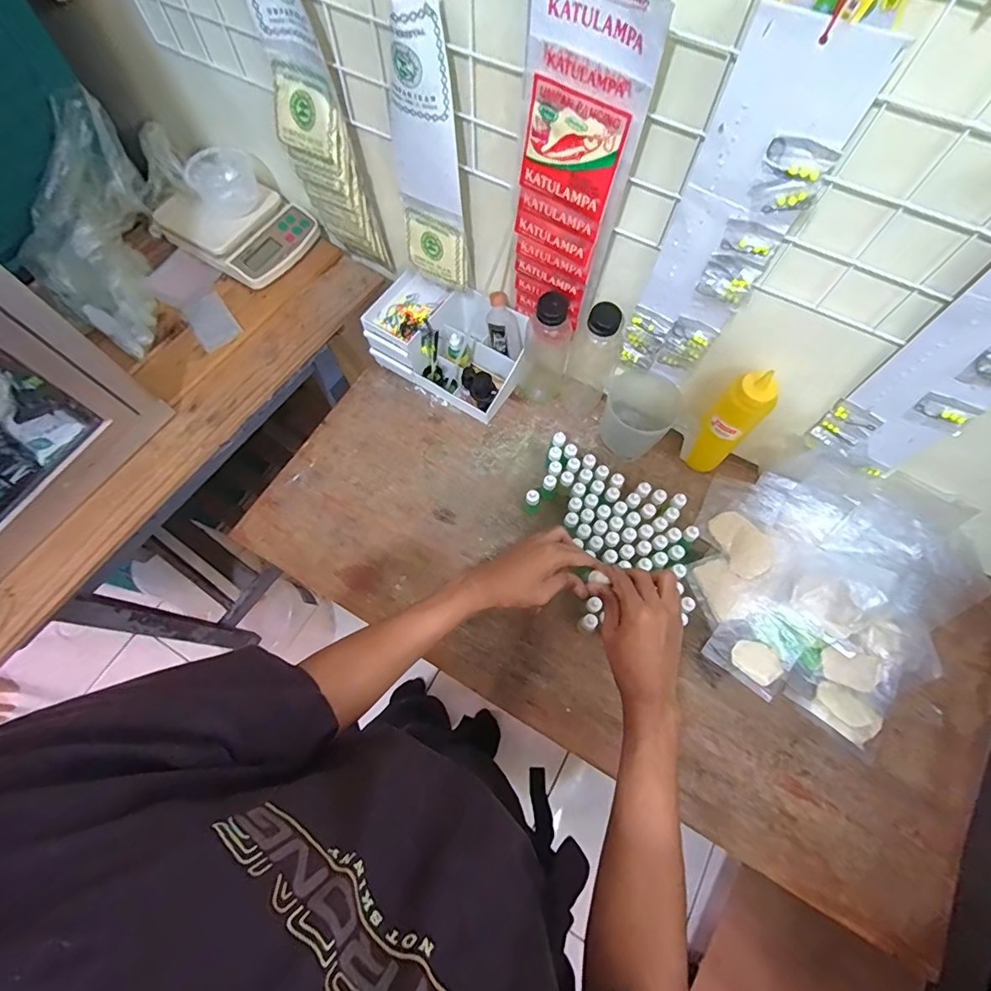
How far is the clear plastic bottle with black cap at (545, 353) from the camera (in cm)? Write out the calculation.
Opposite edges: (557, 292), (536, 402)
Physical size ≈ 16.2 cm
Size in the image = sqrt((557 - 536)^2 + (402 - 292)^2) = 112 px
Focal length ≈ 490 px
Depth = focal length * physical size / size in the image = 490 * 16.2 / 112 = 70.9 cm
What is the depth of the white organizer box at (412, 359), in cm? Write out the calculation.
Opposite edges: (371, 304), (519, 379)
Physical size ≈ 25.8 cm
Size in the image = sqrt((519 - 371)^2 + (379 - 304)^2) = 166 px
Depth = focal length * physical size / size in the image = 490 * 25.8 / 166 = 76.2 cm
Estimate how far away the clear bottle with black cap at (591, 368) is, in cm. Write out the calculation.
Opposite edges: (612, 302), (571, 415)
Physical size ≈ 17.2 cm
Size in the image = sqrt((612 - 571)^2 + (415 - 302)^2) = 120 px
Depth = focal length * physical size / size in the image = 490 * 17.2 / 120 = 70.2 cm
